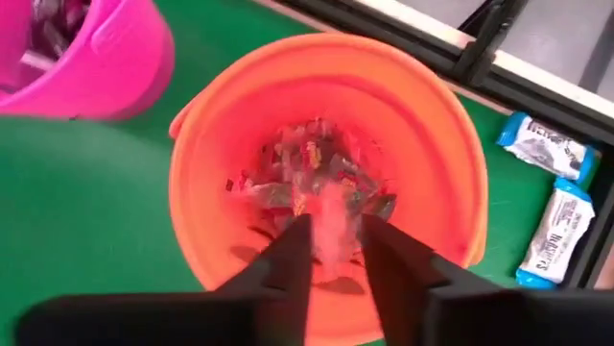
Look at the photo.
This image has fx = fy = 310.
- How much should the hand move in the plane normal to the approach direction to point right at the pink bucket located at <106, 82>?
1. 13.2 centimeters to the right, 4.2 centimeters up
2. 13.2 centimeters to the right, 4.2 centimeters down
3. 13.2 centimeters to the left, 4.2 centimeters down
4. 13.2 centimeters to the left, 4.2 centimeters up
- 4
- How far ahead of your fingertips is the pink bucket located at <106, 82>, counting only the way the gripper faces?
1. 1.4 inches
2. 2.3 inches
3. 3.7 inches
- 3
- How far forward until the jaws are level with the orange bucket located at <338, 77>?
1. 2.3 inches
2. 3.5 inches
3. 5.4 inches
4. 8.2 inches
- 2
